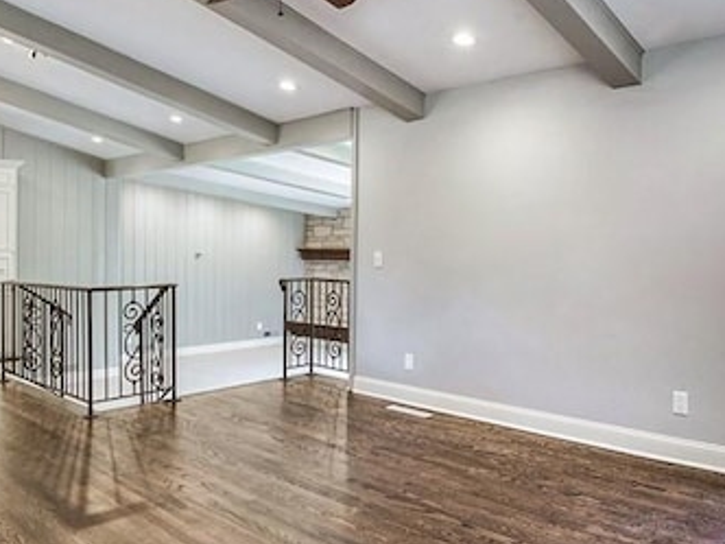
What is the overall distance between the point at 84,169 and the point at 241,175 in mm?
2200

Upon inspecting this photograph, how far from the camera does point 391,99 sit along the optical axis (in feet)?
16.4

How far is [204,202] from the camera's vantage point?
9.93 m

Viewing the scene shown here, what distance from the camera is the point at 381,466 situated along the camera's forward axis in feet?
12.7

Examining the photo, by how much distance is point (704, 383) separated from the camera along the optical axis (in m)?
3.78

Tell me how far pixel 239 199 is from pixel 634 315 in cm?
735

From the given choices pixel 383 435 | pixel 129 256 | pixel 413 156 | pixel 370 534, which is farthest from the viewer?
pixel 129 256

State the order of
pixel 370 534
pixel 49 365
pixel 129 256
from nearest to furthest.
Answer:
pixel 370 534
pixel 49 365
pixel 129 256

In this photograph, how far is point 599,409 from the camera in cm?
424

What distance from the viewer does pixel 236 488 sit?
3517 millimetres

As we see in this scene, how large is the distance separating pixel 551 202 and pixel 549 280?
57 centimetres

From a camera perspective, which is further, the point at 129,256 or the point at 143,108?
the point at 129,256

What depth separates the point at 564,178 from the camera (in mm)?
4394

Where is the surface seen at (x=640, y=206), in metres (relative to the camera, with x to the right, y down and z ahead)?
(1.85, -0.44, 4.01)

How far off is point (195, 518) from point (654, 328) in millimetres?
2970

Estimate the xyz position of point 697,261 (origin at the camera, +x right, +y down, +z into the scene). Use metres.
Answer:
(2.10, -0.07, 3.78)

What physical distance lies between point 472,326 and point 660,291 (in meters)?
1.50

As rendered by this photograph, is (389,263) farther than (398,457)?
Yes

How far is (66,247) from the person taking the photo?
8.59 metres

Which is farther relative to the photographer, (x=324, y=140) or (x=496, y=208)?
(x=324, y=140)

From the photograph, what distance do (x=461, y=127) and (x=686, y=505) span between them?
3.14 meters

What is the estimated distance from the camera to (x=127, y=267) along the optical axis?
922 cm

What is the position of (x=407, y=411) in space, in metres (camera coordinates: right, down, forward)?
(0.39, 1.16, 5.18)
